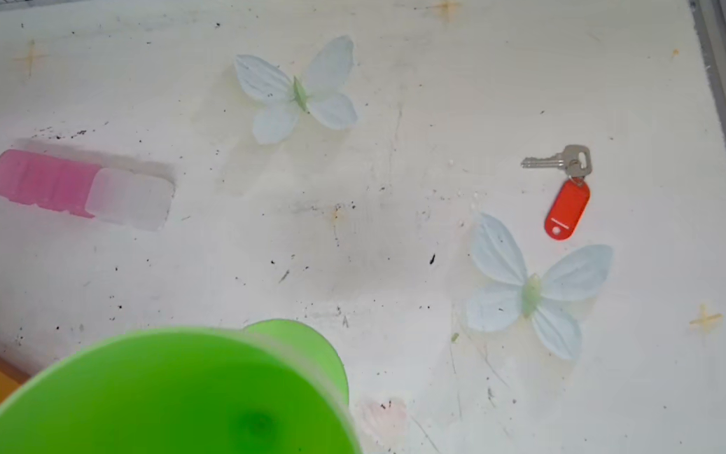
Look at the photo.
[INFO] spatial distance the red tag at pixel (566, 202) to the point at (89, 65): 42.1 cm
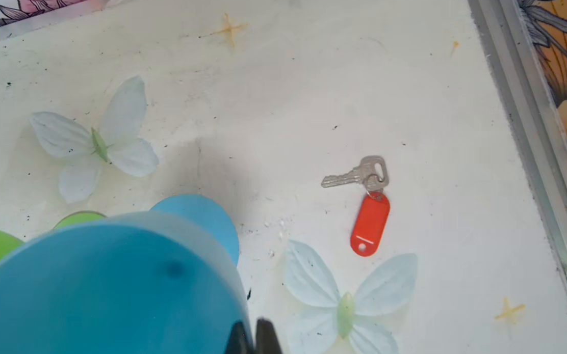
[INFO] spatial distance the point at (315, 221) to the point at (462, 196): 11.7 cm
